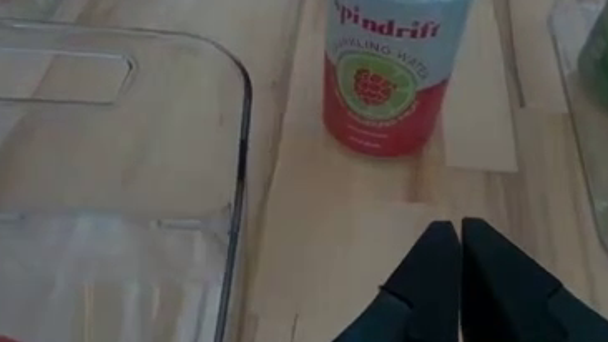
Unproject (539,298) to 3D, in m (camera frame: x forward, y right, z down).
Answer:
(0.067, 0.031, 0.017)

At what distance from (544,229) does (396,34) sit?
131 mm

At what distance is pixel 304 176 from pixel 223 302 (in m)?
0.079

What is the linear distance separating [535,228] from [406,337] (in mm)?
234

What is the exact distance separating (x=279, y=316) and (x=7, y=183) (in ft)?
0.494

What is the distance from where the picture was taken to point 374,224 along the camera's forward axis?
27.1cm

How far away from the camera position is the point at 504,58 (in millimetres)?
344

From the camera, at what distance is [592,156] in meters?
0.294

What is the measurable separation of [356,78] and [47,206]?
15.9 cm

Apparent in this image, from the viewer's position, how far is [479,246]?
0.087 metres

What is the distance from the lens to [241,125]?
12.15 inches

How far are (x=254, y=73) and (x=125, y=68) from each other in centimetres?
7.5

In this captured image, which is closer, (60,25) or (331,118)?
(331,118)

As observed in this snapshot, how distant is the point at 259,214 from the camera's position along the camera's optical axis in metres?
0.276

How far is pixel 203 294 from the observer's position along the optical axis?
25.2 cm

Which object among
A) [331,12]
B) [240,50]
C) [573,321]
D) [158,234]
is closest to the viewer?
[573,321]

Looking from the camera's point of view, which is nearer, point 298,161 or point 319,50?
point 298,161

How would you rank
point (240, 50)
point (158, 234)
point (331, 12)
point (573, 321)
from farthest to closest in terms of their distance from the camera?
point (240, 50)
point (158, 234)
point (331, 12)
point (573, 321)

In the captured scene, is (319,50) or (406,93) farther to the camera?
(319,50)

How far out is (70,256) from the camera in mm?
265

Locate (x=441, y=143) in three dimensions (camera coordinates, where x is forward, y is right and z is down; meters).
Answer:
(0.302, 0.079, -0.016)

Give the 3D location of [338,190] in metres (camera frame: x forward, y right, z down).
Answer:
(0.284, 0.019, 0.010)

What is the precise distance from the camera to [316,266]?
0.849 feet
